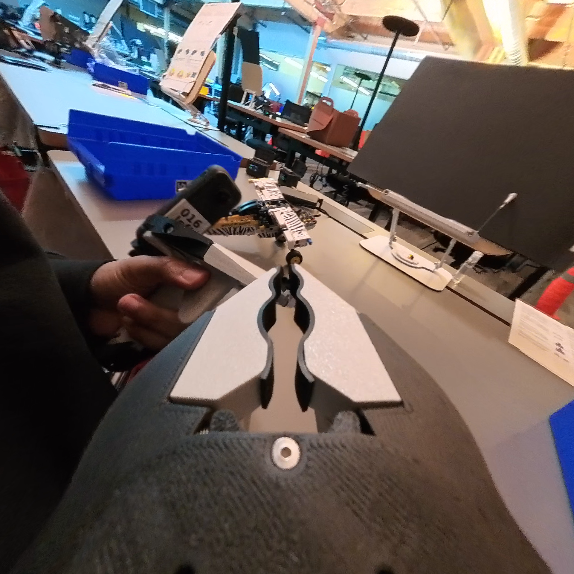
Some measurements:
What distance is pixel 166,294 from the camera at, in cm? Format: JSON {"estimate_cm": 19.3}
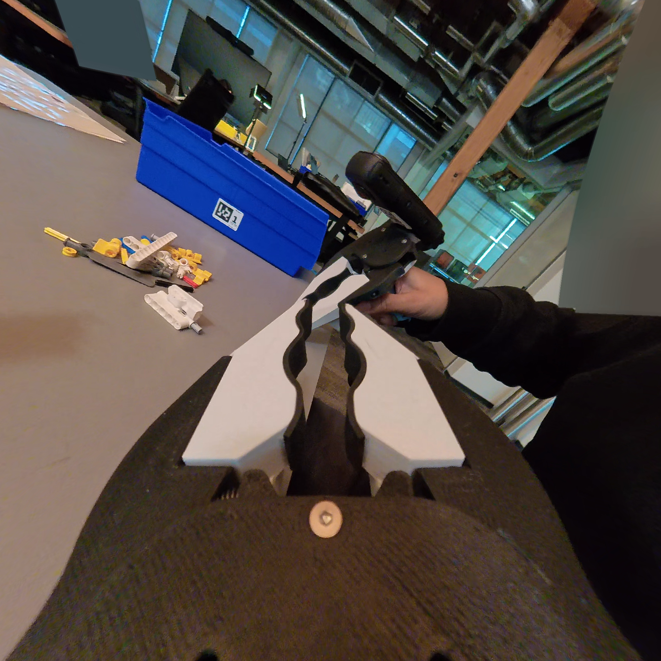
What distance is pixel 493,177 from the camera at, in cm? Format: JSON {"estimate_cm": 495.3}
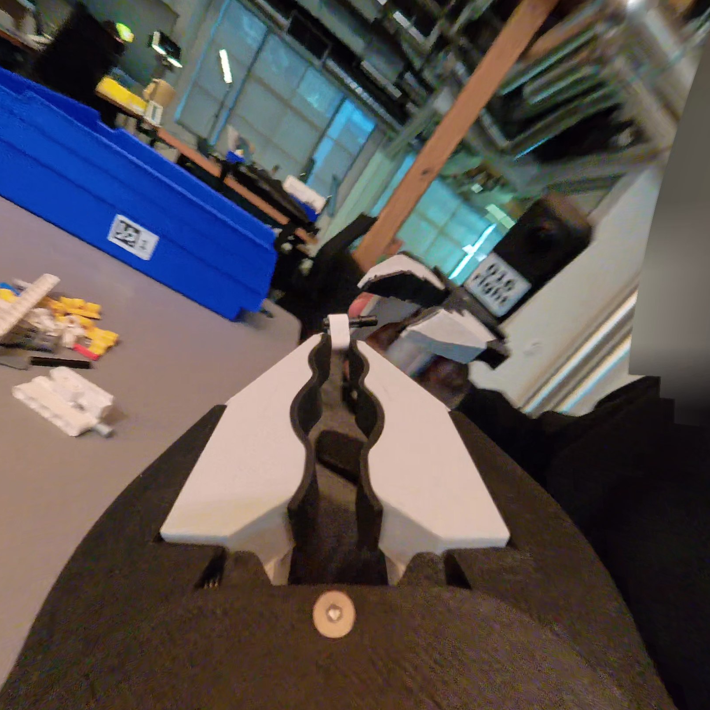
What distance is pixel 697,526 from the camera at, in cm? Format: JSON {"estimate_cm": 20.3}
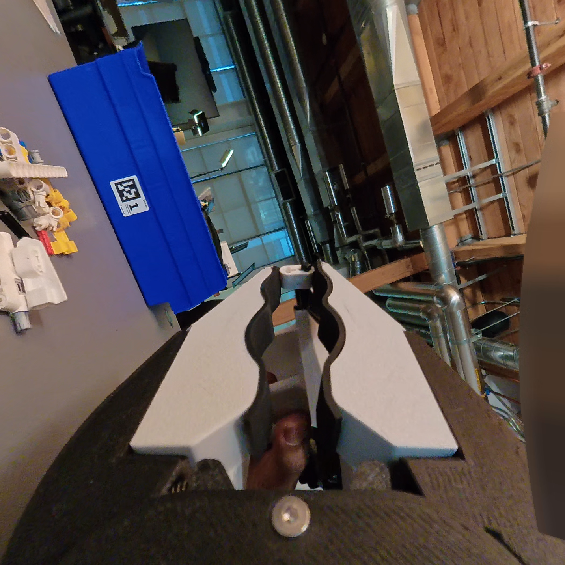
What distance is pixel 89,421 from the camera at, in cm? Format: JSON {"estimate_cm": 6.9}
